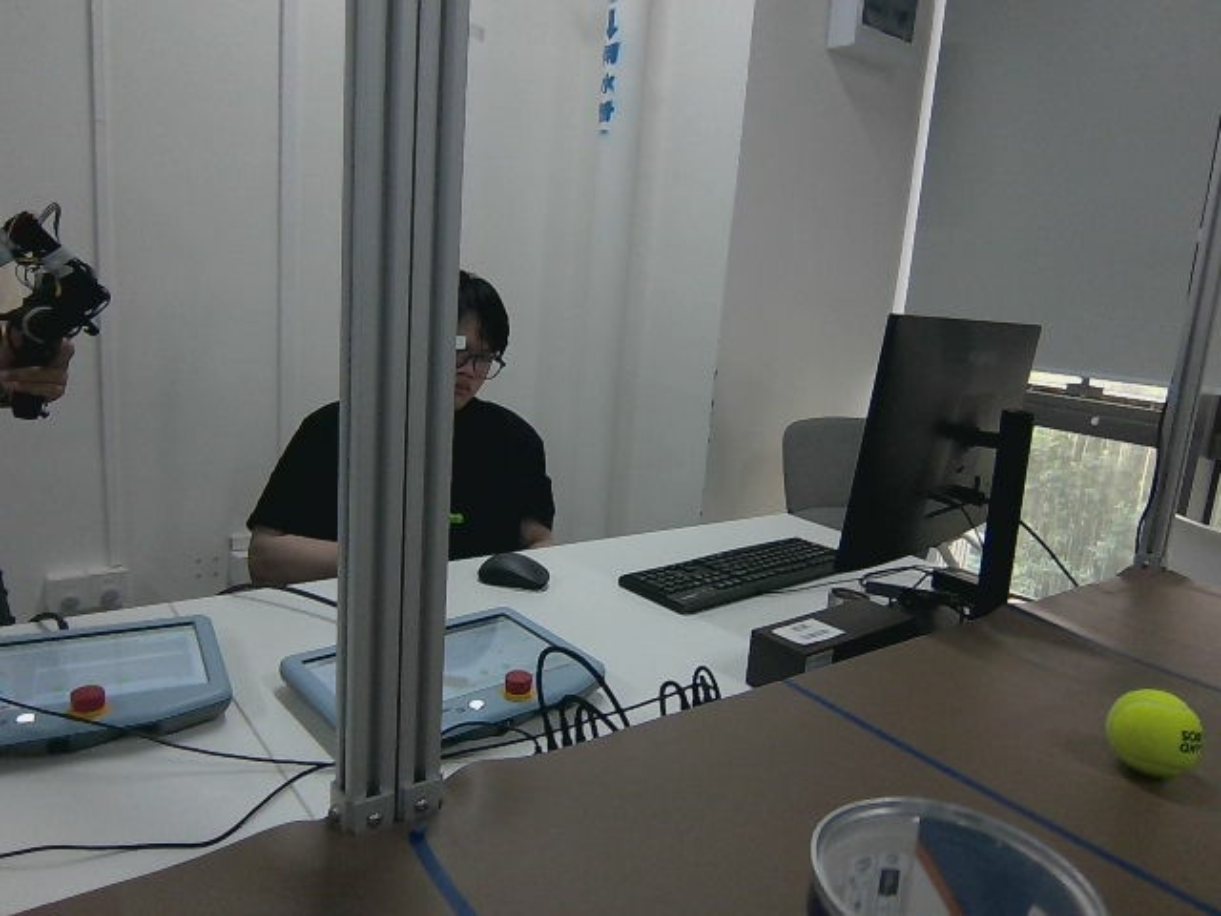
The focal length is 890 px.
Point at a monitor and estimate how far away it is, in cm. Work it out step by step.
Position in the image: (943, 457)
Edge pixels: (926, 552), (964, 319)
Size in the image = √((964 - 926)² + (552 - 319)²) = 236 px
True size ≈ 31.7 cm
Depth = focal length · true size / size in the image = 890 · 31.7 / 236 = 119.5 cm
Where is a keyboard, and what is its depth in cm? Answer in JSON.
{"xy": [701, 582], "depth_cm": 134.1}
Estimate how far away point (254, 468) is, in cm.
241.1
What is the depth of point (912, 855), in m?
0.265
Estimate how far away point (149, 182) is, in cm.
211.4
